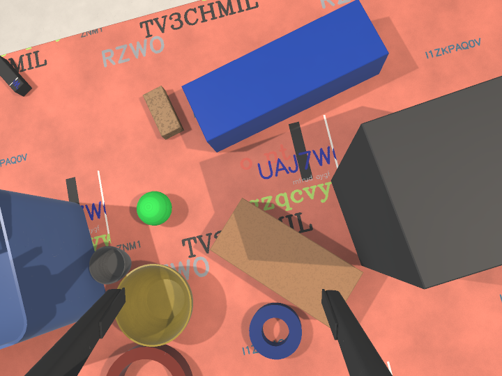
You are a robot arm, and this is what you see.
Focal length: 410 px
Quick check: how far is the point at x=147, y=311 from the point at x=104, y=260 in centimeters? about 8.5cm
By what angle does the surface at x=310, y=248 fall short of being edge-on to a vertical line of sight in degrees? about 90°
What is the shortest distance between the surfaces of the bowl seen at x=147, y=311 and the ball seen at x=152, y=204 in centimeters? about 4.9cm
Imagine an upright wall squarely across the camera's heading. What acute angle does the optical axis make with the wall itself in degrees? about 10°
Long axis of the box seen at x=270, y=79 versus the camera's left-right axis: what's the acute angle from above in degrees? about 25°
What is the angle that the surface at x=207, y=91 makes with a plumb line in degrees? about 90°
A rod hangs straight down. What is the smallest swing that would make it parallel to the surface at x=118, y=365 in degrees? about 89°
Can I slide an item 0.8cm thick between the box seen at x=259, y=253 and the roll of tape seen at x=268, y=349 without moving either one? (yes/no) yes
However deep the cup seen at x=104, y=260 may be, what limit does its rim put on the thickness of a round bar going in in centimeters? about 4.3cm
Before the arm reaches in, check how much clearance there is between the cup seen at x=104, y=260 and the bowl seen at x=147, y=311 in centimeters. about 1.0cm
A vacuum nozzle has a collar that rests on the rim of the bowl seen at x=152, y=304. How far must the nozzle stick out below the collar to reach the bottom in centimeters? about 4.8cm
